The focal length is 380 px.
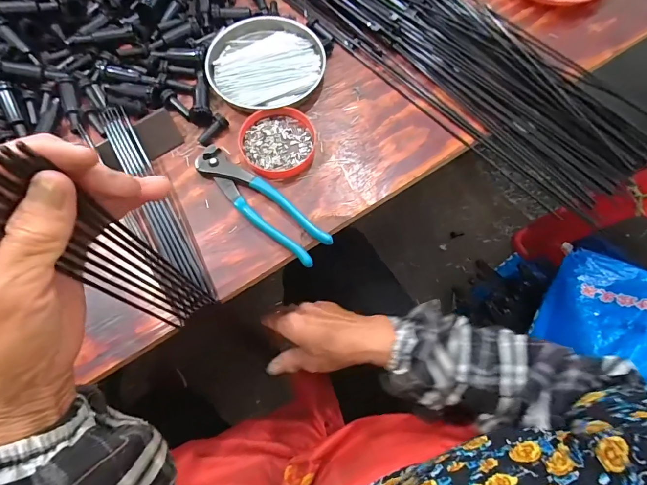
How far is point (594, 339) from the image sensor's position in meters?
0.74

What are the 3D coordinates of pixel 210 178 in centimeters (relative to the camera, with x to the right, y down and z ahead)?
(-11.9, -6.7, 40.0)

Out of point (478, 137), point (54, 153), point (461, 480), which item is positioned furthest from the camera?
point (478, 137)

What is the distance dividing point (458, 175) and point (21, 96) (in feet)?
3.53

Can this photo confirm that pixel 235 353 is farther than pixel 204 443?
Yes

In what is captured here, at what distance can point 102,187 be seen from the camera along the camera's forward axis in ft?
0.61

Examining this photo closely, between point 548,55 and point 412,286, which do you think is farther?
point 412,286

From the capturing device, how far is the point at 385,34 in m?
0.45

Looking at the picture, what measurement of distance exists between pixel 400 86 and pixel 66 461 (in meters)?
0.45

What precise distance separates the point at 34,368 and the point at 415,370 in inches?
11.09

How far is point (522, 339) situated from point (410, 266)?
812mm

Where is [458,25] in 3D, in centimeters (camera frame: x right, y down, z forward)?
(16.4, -26.2, 45.5)

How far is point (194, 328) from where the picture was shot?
1.10 meters

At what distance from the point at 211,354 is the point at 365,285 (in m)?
0.69

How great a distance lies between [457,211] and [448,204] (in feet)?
0.14

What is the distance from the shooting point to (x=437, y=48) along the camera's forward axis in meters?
0.45

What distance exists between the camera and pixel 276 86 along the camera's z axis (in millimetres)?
434

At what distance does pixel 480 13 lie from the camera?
0.46 metres

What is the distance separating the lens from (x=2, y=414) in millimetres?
180

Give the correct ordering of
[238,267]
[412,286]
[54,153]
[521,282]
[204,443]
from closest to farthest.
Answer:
[54,153], [238,267], [204,443], [521,282], [412,286]

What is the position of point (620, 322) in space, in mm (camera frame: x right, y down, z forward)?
(569, 154, 717)

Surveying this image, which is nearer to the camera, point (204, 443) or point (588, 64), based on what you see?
point (588, 64)

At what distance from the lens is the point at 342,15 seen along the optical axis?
1.537 feet
